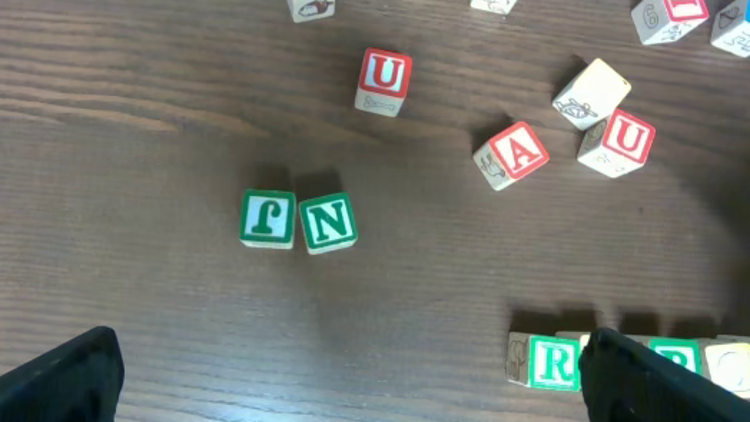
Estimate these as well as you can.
Suppose the green-lettered cube at (268,205) stays put and the red-lettered cube at (510,156) is blown toward it. Would the red-lettered cube at (510,156) drift to the right in the photo? Answer: No
Nudging the red-lettered cube at (510,156) so it sits nearer the image's vertical centre line means moving it which way, left or right? Answer: Left
Suppose the picture is rotated 180 degrees. Which side of the gripper would the green-lettered cube at (268,205) then be on, left or right? Answer: Right
